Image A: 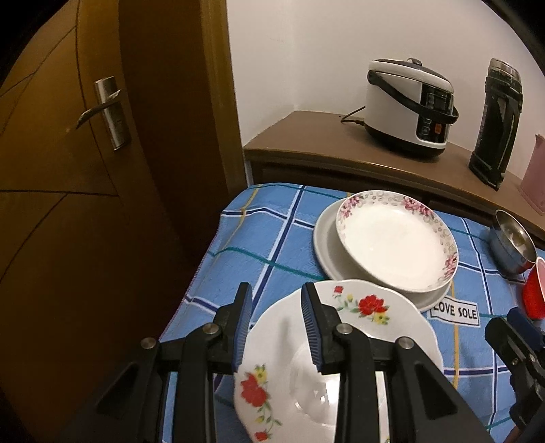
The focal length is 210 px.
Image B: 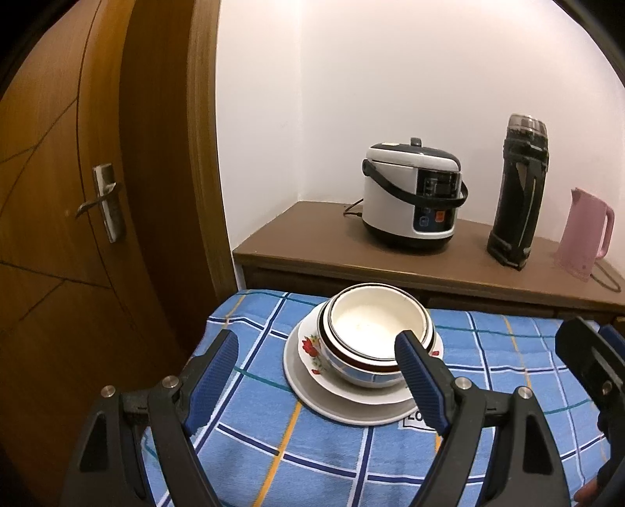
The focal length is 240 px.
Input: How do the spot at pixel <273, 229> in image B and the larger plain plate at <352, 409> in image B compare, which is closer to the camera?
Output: larger plain plate at <352, 409> in image B
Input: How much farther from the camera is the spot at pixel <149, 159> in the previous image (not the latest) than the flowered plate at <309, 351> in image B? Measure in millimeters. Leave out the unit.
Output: 124
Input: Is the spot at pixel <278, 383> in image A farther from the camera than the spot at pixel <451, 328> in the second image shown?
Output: Nope
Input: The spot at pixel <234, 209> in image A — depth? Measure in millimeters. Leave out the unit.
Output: 337
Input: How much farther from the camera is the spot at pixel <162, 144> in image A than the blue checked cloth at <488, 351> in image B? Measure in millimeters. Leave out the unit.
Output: 73
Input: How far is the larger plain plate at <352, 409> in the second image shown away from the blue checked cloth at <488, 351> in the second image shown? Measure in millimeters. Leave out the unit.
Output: 228
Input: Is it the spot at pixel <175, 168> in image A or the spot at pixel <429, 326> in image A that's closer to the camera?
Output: spot at pixel <429, 326> in image A
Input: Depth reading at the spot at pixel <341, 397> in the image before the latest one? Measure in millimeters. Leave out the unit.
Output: 47
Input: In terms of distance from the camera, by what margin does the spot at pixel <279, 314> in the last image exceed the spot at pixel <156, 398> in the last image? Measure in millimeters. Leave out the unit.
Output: 299
